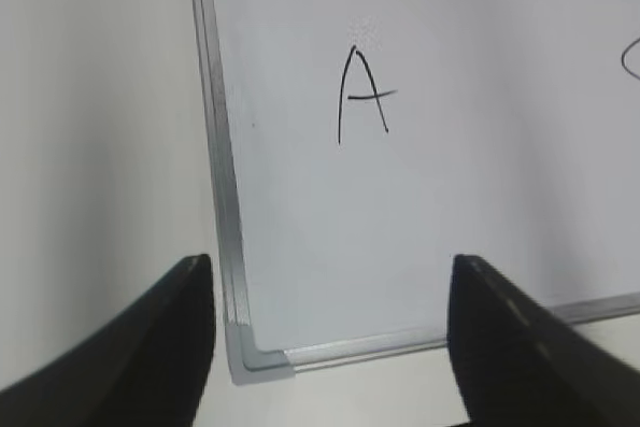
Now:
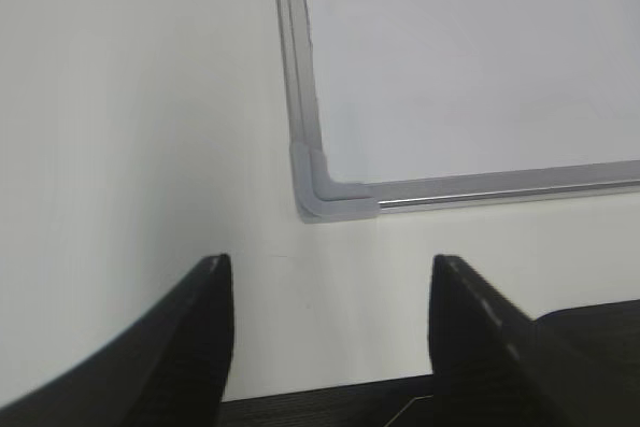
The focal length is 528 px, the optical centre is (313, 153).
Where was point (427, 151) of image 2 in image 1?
[332, 319]
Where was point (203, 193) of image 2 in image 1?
hidden
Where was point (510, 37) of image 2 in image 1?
[397, 218]
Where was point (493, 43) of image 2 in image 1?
[384, 224]
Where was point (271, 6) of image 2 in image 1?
[208, 192]
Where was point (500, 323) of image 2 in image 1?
on the gripper
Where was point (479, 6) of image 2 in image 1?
[375, 191]
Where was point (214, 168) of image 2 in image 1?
hidden
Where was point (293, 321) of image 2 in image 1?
out of view
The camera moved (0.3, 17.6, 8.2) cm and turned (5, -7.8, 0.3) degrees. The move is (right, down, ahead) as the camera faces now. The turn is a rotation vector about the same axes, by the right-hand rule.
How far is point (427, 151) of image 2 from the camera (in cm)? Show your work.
Match in image 1: (332, 319)
Lens distortion: small
Corrected for the turn = (332, 319) rotated by (-5, 7.8, -0.3) degrees = (408, 374)
Disparity in y = 374 - 151 = 223 px
Pixels from centre = 374 - 153 = 221 px
Depth = (focal length * move down - pixels from centre * move ahead) / disparity = (528 * 17.6 - 221 * 8.2) / 223 = (9292.8 - 1812.2) / 223 = 7480.6 / 223 = 33.5 cm
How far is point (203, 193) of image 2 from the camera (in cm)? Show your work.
Match in image 1: hidden, so can't triangulate
Depth ≈ 32.8 cm
